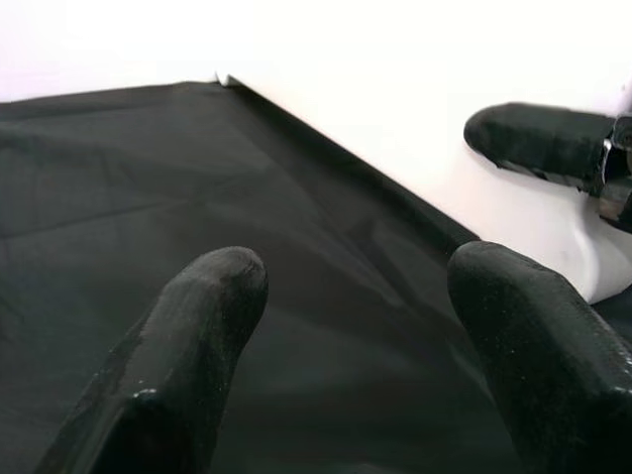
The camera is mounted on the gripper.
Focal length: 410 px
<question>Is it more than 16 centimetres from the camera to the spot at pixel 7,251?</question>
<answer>Yes.</answer>
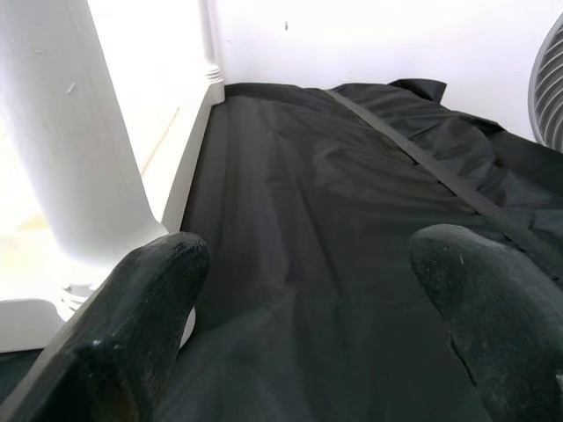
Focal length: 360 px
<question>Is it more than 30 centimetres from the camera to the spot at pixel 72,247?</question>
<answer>No.</answer>
